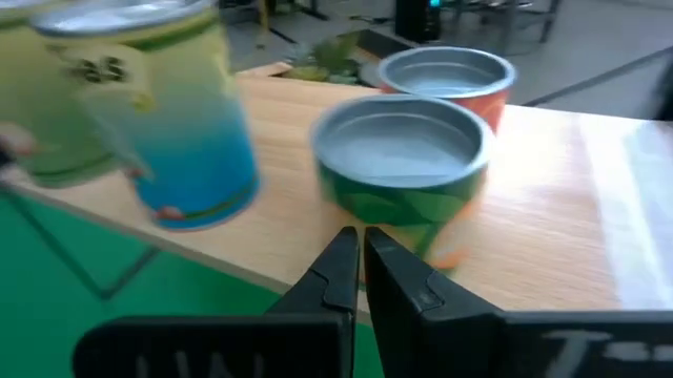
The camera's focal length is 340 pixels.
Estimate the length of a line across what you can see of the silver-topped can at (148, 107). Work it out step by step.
True span ≈ 6.0 cm
Opposite edges: (105, 133), (227, 61)
Span in the image = √((227 − 105)² + (133 − 61)²) = 142 px
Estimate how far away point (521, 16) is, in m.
3.31
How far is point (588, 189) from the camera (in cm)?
18.5
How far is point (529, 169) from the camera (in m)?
0.20
